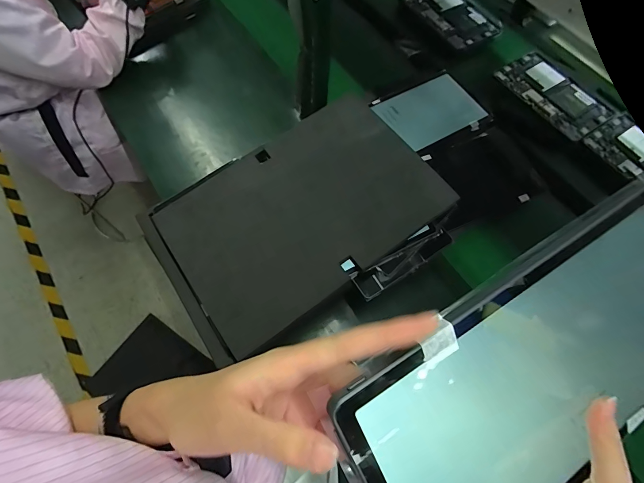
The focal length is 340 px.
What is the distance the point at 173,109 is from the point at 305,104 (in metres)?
0.351

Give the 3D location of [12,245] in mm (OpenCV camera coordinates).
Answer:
(-1370, 17, 1522)

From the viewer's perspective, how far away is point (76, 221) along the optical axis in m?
1.512

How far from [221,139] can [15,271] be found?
1.367m

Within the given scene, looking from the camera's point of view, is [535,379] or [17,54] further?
[17,54]

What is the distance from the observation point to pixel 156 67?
35.66 inches

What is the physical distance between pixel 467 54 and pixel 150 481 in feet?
3.553

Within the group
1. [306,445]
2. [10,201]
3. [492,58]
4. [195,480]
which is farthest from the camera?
[10,201]

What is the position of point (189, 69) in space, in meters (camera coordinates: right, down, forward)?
(-0.341, -0.443, 0.887)

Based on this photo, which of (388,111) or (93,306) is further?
(93,306)

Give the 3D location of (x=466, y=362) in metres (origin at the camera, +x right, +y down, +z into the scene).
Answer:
(0.125, 0.105, 0.299)

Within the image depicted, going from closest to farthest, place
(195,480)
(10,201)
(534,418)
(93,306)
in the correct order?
(195,480) → (534,418) → (93,306) → (10,201)

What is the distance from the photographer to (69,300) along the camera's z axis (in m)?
1.383

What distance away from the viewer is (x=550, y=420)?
9.96 inches

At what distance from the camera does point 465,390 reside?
0.947ft

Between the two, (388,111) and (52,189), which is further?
(52,189)

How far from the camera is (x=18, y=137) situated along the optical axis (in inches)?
35.85

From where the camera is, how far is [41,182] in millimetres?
1604

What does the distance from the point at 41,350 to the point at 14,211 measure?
2.193ft

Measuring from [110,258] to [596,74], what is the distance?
5.922 feet

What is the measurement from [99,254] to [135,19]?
1001 mm

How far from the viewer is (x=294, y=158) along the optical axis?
0.550 m

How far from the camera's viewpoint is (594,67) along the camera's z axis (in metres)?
0.974
